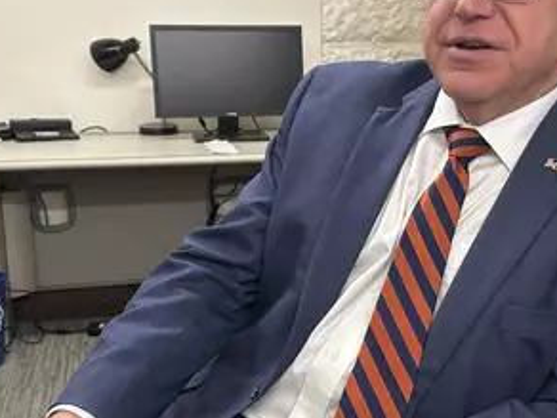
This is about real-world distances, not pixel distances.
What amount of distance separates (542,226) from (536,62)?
9.4 inches

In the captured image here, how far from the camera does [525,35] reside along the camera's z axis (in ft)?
4.03

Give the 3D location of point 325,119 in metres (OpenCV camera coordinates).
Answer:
(0.07, -0.14, 1.40)

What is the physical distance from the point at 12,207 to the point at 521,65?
103 inches

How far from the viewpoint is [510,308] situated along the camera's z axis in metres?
1.14

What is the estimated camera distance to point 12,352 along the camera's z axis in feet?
11.4

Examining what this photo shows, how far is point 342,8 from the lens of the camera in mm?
3909

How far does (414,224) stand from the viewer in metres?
1.24

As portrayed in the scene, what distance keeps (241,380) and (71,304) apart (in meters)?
2.61

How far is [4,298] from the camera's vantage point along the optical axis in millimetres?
3399

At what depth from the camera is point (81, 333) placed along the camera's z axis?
3.69 m

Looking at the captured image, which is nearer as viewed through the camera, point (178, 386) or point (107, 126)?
point (178, 386)

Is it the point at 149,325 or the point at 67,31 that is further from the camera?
the point at 67,31

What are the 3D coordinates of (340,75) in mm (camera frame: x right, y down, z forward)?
(100, -214, 1463)

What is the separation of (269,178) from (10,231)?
2277 mm

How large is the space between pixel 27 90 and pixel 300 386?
2.83 m

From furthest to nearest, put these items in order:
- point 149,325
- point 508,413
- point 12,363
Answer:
point 12,363 → point 149,325 → point 508,413

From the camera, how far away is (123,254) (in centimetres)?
364

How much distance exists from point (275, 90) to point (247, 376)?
2532 mm

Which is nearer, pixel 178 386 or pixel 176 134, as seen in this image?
pixel 178 386

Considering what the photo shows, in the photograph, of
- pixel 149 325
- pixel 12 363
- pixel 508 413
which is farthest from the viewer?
pixel 12 363

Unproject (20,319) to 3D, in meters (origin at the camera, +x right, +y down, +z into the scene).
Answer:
(-1.04, 0.45, 3.75)

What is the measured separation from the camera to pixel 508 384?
116 centimetres
